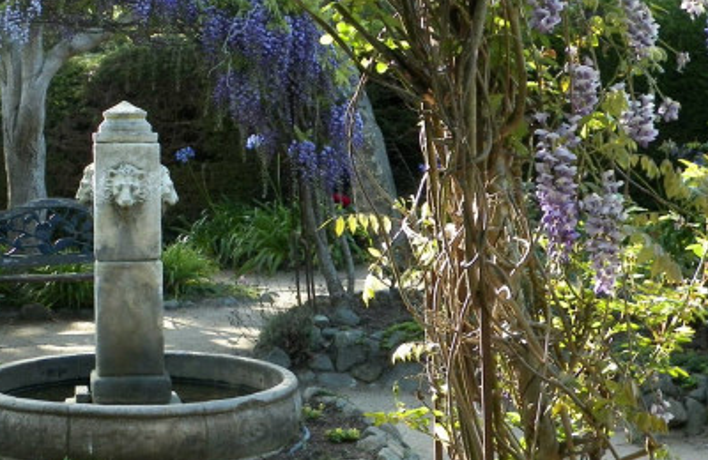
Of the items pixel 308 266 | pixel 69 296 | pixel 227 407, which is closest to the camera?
pixel 227 407

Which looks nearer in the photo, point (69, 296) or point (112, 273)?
point (112, 273)

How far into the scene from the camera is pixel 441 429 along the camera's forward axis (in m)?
3.05

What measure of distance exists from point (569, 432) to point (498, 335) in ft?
0.94

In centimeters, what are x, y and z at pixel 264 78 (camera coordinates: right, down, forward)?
(-63, -108, 931)

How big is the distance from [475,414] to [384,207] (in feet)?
23.7

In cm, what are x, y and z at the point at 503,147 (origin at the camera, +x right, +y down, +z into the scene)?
(32, -18, 290)

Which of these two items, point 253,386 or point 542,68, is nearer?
point 542,68

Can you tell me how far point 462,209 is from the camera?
280cm

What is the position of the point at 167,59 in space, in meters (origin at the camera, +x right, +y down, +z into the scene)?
(-2.01, -1.85, 14.05)

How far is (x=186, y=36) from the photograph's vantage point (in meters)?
9.69

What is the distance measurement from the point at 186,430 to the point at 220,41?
454 centimetres

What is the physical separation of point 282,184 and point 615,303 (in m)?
10.5

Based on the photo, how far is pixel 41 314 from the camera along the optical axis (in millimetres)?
10761

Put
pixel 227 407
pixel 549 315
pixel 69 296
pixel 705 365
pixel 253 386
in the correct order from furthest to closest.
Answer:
pixel 69 296, pixel 705 365, pixel 253 386, pixel 227 407, pixel 549 315

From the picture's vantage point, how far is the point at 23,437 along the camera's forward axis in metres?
5.41

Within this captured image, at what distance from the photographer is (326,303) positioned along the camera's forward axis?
9.49m

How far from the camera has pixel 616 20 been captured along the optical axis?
3.04m

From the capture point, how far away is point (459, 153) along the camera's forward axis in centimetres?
282

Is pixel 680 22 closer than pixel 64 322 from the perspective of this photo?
No

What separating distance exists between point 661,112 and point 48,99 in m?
12.4

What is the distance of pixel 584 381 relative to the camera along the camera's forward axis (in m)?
3.13

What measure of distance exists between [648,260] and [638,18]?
55cm
